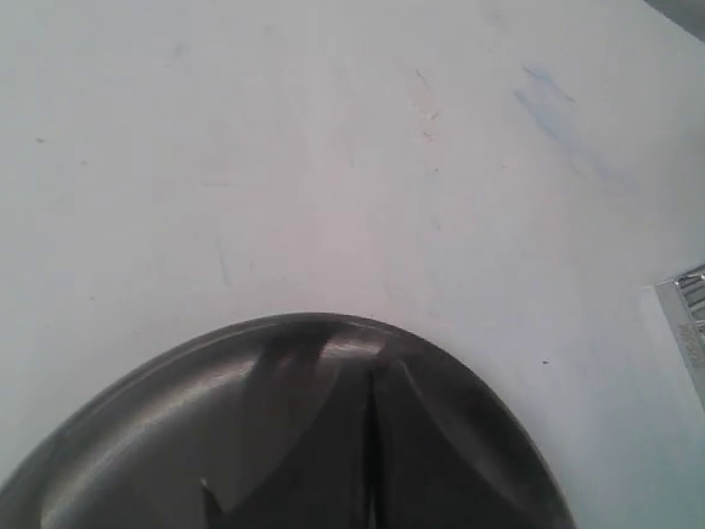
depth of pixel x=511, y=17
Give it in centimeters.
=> 44.4 cm
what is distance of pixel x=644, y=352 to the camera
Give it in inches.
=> 15.4 in
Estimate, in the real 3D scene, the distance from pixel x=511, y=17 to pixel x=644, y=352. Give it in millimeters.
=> 258 mm
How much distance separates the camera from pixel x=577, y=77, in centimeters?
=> 47.6 cm
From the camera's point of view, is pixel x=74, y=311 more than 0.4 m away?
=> No
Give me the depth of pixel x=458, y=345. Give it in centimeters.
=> 29.1 cm
